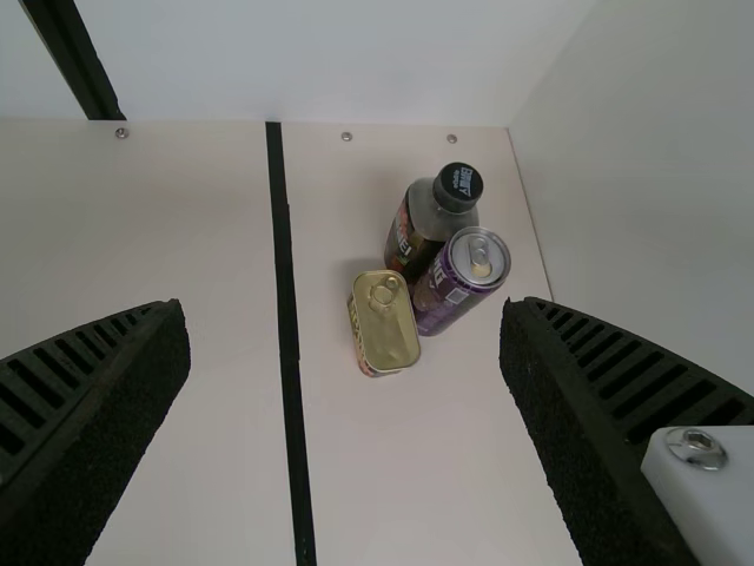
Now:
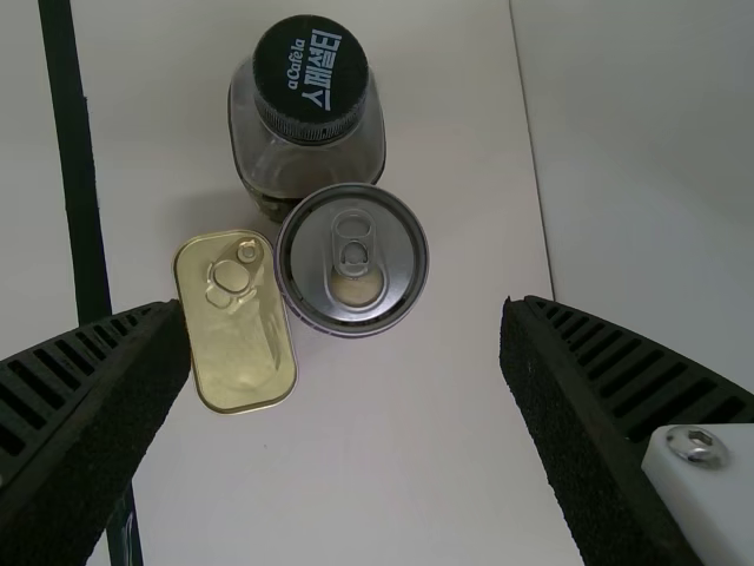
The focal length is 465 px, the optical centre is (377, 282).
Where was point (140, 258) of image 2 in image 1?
[315, 293]
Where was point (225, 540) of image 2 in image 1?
[362, 476]
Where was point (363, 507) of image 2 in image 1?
[451, 461]
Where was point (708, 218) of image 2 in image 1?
[636, 260]
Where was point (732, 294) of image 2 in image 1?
[653, 294]
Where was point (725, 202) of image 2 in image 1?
[642, 251]
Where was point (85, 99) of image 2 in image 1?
[288, 205]
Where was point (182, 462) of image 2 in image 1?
[335, 420]
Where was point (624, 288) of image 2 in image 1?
[602, 311]
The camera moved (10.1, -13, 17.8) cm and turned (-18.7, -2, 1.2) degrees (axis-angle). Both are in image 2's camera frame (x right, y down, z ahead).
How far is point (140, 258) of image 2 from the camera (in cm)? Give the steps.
Same point in image 1: (315, 293)
Lens distortion: small
Without the rotation = (315, 293) rotated by (18.7, 2, -1.2) degrees = (328, 138)
Parallax in x = 328 − 140 = 188 px
Pixels from centre = 328 − 377 = -49 px
Depth = (focal length × move right − pixels from centre × move ahead) ÷ parallax = (465 × 10.1 − (-49) × 17.8) ÷ 188 = (4696.5 − (-872.2)) ÷ 188 = 5568.7 ÷ 188 = 29.6 cm
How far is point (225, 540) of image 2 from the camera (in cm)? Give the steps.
Same point in image 1: (362, 476)
Lens distortion: small
Without the rotation = (362, 476) rotated by (18.7, 2, -1.2) degrees = (381, 314)
Parallax in y = 314 − 540 = -226 px
Pixels from centre = 314 − 282 = 32 px
Depth = (focal length × move down − pixels from centre × move ahead) ÷ parallax = (465 × (-13) − 32 × 17.8) ÷ (-226) = (-6045 − 569.6) ÷ (-226) = -6614.6 ÷ (-226) = 29.3 cm
